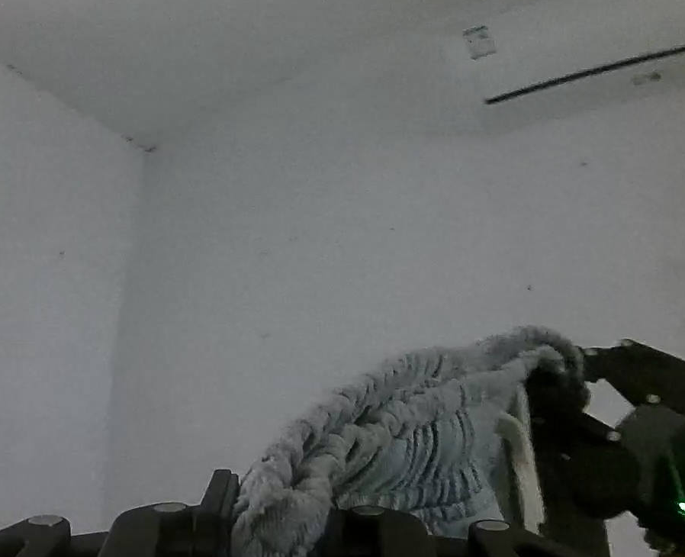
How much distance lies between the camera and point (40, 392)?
1.335 m

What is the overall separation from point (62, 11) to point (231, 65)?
512 millimetres

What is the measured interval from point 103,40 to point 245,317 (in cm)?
89.1

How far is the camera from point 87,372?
4.841 ft

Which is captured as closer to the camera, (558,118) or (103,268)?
(558,118)

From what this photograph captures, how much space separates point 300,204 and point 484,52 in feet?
1.963

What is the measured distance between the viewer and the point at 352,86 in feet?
4.769

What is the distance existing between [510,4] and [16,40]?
4.412 ft

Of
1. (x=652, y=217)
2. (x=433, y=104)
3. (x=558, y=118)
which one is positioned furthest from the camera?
(x=433, y=104)

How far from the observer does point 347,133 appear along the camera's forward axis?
1413 mm

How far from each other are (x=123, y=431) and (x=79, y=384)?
181mm

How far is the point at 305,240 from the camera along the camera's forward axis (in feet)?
4.500

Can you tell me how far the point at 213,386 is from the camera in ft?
4.475

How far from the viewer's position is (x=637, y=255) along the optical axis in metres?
0.989

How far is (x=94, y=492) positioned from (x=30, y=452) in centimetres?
22.3

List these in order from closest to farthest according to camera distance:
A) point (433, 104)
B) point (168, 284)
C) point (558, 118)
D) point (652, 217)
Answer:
point (652, 217)
point (558, 118)
point (433, 104)
point (168, 284)

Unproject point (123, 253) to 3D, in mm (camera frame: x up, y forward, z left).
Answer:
(87, 1695, 677)

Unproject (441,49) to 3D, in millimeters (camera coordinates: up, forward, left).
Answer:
(584, 1359, -261)

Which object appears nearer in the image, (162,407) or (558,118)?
(558,118)

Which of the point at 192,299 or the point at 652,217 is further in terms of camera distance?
the point at 192,299

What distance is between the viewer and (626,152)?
105.9 centimetres

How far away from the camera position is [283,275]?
1371 mm

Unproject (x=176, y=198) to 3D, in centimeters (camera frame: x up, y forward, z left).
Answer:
(24.7, 165.8, 49.2)
